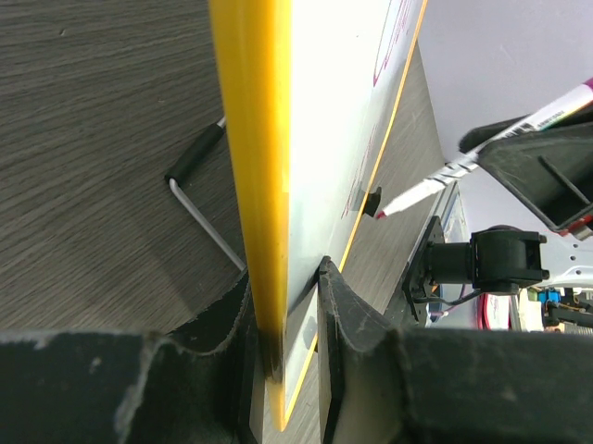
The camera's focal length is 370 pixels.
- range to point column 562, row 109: 19.7 cm.
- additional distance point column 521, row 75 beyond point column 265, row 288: 55.3 cm.
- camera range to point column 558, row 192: 22.0 cm.
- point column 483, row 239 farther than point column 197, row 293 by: 26.9 cm.
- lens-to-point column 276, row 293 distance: 8.0 cm.
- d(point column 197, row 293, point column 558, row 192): 22.7 cm.
